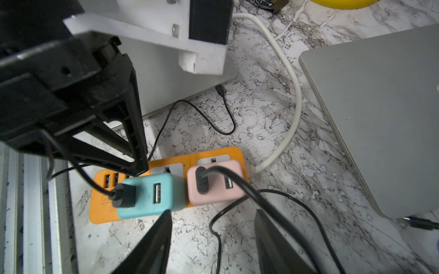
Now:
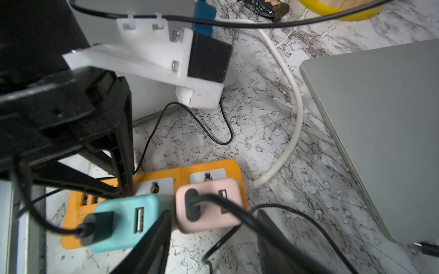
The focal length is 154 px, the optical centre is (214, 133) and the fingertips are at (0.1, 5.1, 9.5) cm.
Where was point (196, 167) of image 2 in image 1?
[203, 153]
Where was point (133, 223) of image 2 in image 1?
[152, 196]
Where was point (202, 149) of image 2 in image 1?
[207, 139]
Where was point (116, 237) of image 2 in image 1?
[138, 206]
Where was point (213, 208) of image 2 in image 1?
[219, 182]
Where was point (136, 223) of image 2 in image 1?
[154, 196]
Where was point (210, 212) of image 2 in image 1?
[217, 186]
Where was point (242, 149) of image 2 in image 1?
[244, 138]
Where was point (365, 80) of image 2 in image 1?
[363, 68]
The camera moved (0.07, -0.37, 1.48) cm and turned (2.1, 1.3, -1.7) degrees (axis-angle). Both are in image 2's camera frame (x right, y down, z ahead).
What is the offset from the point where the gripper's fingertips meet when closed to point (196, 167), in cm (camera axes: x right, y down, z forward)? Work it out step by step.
Same point in image 1: (203, 153)
Lens distortion: small
Without the rotation = (203, 153) rotated by (-2.1, -1.3, 1.7) degrees = (199, 158)
Disparity in y = 158 - 167 = -9 px, too small to triangulate
Estimated depth ≈ 14.3 cm
Right of the camera ≈ -1.7 cm
Down from the camera ≈ 2.9 cm
Offset = (right, down, depth) - fingertips = (-1.7, 2.9, 14.3) - (0.1, 5.1, 9.5) = (-1.8, -2.2, 4.8) cm
Would closing now pinch that exact spot? no
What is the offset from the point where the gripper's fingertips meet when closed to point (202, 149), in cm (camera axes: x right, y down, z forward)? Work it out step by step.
Same point in image 1: (207, 139)
Lens distortion: small
Without the rotation = (207, 139) rotated by (-2.1, -1.3, 1.7) degrees = (203, 144)
Disparity in y = 144 - 149 = -5 px, too small to triangulate
Estimated depth ≈ 18.6 cm
Right of the camera = (x - centre x) · depth / focal length = (202 - 214) · 18.6 / 154 = -1.4 cm
Down from the camera = (y - centre y) · depth / focal length = (149 - 133) · 18.6 / 154 = 1.9 cm
Offset = (right, down, depth) - fingertips = (-1.4, 1.9, 18.6) - (0.1, 5.1, 9.5) = (-1.5, -3.2, 9.1) cm
Would closing now pinch that exact spot? no
